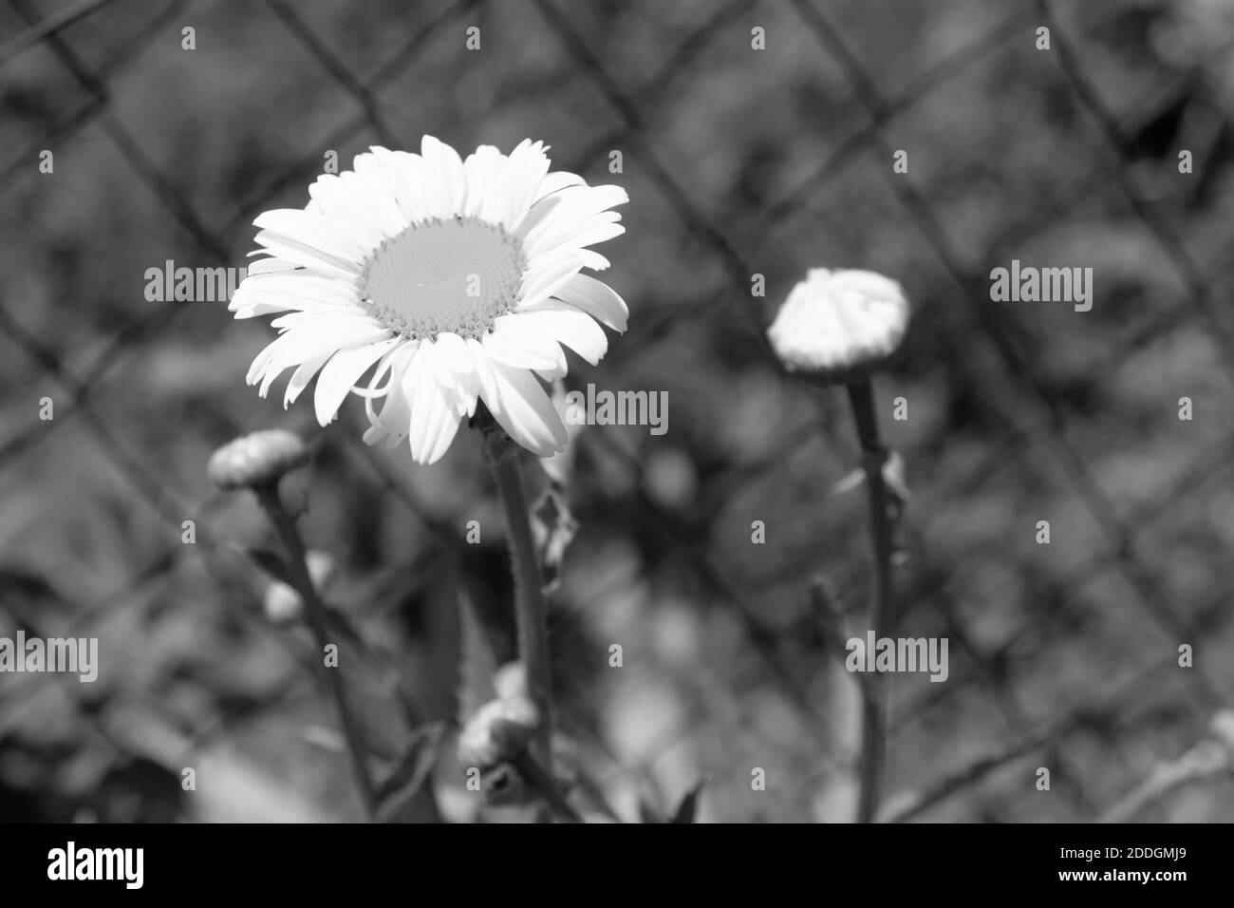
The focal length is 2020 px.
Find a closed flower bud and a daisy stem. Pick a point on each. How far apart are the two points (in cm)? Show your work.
Closed flower bud: pixel (839, 325), depth ~ 34.9 cm
Daisy stem: pixel (881, 602), depth ~ 39.1 cm
Gap across the image ~ 5.2 cm
Depth gap = 39.1 - 34.9 = 4.2 cm
Distance = sqrt(gap across the image**2 + depth gap**2) = sqrt(5.2**2 + 4.2**2) = 6.7 cm
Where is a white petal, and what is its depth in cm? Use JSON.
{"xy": [308, 348], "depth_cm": 31.9}
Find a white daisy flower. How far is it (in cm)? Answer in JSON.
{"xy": [436, 292], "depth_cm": 32.6}
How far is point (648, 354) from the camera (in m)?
0.58
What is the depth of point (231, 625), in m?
0.54
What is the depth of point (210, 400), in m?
0.57
